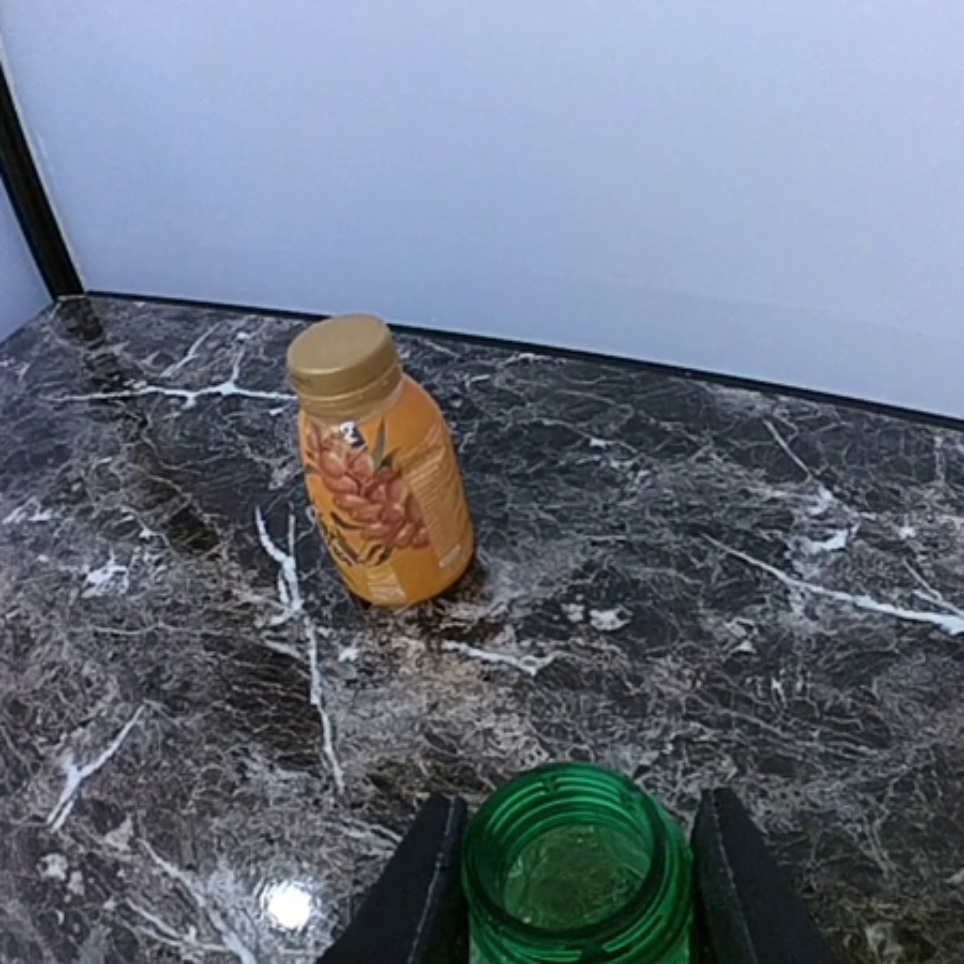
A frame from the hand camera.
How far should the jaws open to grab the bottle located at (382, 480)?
0.057m
